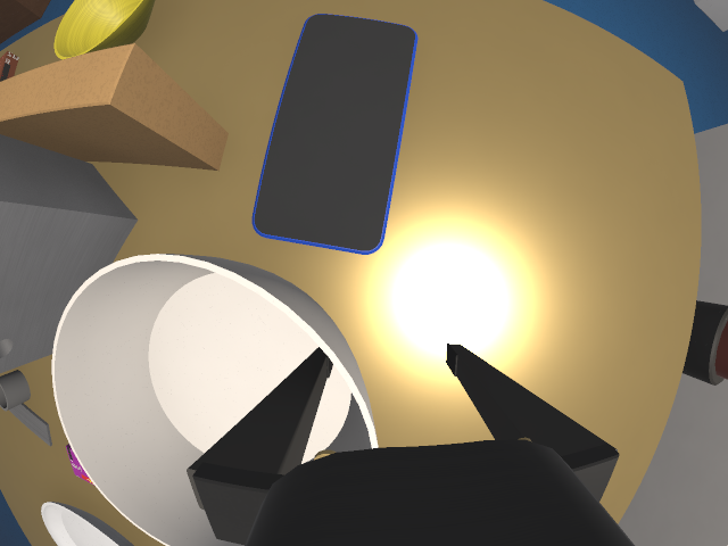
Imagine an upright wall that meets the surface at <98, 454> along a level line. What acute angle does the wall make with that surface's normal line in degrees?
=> 88
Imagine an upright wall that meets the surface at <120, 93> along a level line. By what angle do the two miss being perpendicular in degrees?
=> 89
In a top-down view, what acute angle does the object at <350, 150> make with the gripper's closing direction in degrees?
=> 80
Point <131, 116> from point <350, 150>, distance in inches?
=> 5
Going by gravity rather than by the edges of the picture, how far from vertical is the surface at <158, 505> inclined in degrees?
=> 2
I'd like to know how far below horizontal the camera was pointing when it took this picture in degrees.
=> 86
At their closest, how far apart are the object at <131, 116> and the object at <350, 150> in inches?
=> 1
